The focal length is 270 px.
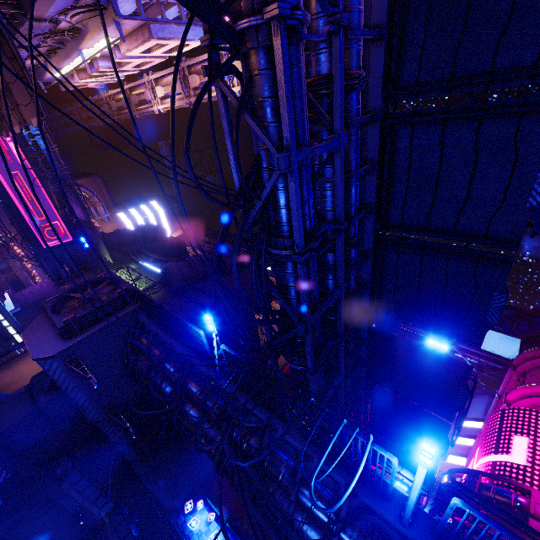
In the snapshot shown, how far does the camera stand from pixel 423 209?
9438 mm

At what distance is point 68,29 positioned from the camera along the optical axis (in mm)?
13648

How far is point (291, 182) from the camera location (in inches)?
249

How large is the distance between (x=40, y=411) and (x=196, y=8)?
19421mm

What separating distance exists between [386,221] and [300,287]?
16.2ft

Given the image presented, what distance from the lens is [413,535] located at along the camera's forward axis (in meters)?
6.67

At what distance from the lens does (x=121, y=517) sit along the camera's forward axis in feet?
61.3

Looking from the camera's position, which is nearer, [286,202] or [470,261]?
[286,202]

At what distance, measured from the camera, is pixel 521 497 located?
14.5 meters

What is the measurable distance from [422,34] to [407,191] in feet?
14.1

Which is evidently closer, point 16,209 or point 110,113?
point 16,209

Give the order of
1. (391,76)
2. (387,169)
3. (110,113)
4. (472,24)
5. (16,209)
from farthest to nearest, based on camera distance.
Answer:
(110,113), (16,209), (387,169), (391,76), (472,24)

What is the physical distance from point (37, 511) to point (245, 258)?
1972 centimetres

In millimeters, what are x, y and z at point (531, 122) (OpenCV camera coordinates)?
(6599, -3709, 6801)

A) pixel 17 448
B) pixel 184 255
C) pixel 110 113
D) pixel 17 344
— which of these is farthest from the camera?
pixel 184 255

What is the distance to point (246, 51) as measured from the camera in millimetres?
5574

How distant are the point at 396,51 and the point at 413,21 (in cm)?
70

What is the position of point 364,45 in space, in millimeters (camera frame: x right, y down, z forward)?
(2774, -6547, 7891)

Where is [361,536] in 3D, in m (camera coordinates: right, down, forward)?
(2.56, 7.44, 7.55)

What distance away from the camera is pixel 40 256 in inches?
1120

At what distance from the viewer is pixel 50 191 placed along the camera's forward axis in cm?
2686

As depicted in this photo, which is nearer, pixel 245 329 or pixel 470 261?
pixel 470 261

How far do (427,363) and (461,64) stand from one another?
1135 centimetres
